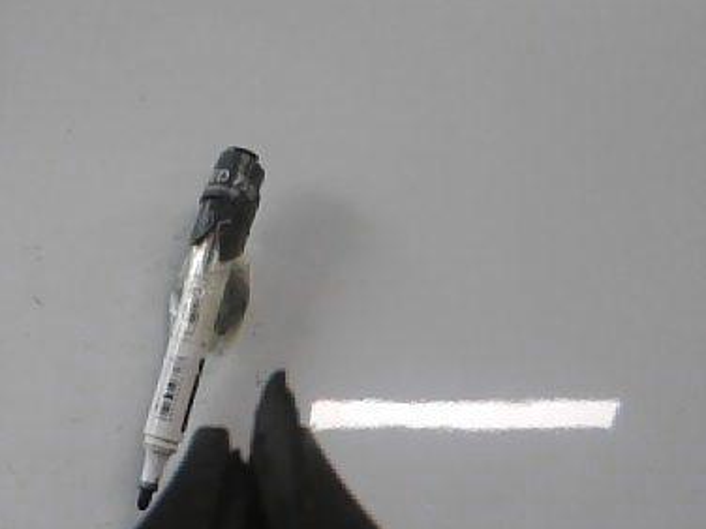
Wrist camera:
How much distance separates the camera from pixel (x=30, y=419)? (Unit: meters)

0.345m

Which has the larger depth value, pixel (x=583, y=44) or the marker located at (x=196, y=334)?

Pixel (x=583, y=44)

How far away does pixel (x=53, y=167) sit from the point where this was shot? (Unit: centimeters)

36.9cm

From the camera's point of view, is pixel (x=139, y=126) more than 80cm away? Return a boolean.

False

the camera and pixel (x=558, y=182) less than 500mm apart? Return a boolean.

True

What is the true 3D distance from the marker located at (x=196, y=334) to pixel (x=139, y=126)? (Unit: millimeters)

97mm

